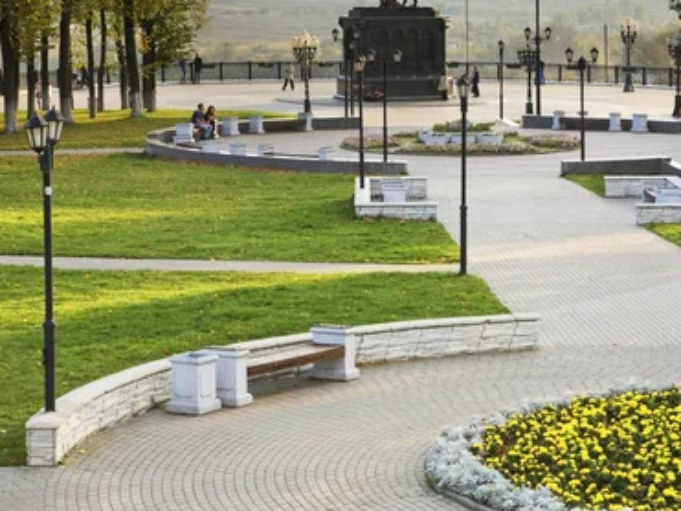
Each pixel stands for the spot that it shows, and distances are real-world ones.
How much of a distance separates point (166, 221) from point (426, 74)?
1662 inches

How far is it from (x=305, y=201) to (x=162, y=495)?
2588 cm

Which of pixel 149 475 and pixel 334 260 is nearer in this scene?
pixel 149 475

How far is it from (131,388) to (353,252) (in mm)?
14197

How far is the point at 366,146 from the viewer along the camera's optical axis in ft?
185

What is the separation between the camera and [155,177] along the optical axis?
158 feet

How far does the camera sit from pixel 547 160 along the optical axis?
53170 millimetres

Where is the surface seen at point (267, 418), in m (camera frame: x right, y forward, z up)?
(-0.85, 20.32, -1.89)

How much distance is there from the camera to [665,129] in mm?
64772

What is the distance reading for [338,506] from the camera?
16.7 m

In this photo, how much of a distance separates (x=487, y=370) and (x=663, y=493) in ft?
23.9

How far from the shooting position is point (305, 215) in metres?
39.6

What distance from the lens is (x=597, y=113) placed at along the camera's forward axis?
74739 mm

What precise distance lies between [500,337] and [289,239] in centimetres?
1203

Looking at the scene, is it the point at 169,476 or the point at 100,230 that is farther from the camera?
the point at 100,230

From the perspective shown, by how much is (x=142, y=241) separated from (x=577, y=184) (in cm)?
1557

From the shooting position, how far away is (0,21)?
2328 inches

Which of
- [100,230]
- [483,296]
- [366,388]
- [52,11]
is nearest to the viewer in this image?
[366,388]

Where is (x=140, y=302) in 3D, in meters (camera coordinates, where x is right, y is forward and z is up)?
(-3.17, 27.69, -0.74)

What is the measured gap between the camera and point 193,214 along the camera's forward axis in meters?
40.2

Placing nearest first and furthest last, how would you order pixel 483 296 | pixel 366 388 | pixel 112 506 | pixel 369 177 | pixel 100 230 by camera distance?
pixel 112 506
pixel 366 388
pixel 483 296
pixel 100 230
pixel 369 177

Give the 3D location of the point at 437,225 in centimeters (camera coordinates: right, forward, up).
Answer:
(215, 3828, 67)

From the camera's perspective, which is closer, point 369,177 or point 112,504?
point 112,504
